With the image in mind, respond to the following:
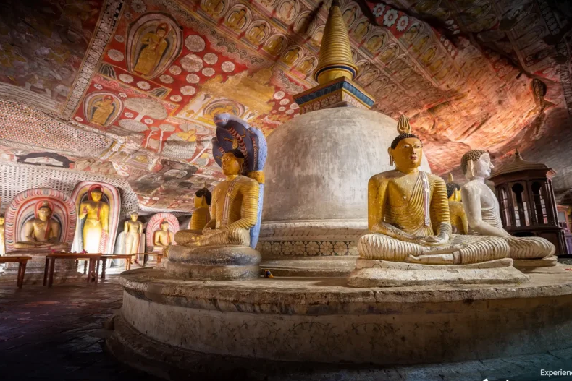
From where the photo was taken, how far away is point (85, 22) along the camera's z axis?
5615 millimetres

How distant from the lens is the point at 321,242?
308cm

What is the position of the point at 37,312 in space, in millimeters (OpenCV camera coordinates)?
(-2775, 1368, 3432)

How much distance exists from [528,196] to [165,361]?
28.9 ft

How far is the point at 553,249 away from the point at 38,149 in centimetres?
1074

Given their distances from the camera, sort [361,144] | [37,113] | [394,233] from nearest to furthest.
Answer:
[394,233] → [361,144] → [37,113]

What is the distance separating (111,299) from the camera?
14.7 ft

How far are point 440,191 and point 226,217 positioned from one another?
1816mm

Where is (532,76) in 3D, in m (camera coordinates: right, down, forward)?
(7.14, -3.28, 8.94)

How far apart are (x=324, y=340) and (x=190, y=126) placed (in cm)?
834

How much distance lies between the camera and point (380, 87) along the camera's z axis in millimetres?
8703

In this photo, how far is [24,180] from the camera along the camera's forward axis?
29.1 ft

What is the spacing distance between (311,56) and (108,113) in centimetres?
530

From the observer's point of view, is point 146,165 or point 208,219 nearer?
point 208,219

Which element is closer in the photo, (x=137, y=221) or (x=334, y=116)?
(x=334, y=116)

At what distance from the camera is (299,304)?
1.58 m

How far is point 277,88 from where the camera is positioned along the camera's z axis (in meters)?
8.27

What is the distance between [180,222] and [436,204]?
13.0 meters

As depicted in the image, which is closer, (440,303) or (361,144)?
(440,303)

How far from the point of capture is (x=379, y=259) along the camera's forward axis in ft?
6.68

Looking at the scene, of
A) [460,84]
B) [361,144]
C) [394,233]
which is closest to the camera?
[394,233]

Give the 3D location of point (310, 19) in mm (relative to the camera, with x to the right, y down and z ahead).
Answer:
(552, -3765, 6821)

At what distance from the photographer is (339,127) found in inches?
145
